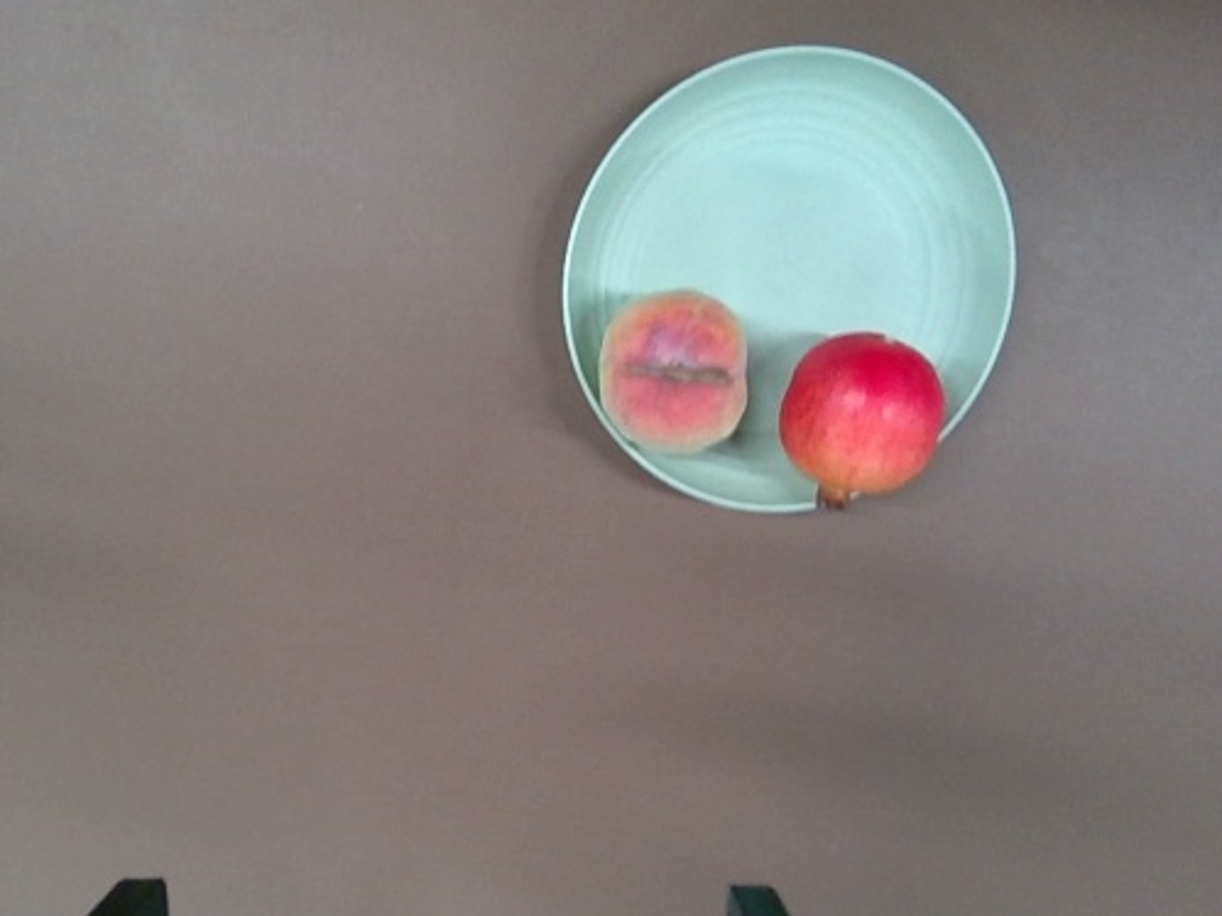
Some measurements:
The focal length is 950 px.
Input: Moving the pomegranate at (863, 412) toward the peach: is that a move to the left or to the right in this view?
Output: left
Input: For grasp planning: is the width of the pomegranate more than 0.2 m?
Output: no
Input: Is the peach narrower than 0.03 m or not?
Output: no
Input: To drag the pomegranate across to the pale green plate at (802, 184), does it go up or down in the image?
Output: up
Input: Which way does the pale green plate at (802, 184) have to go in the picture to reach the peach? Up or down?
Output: down
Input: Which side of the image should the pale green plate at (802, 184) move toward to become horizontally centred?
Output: left
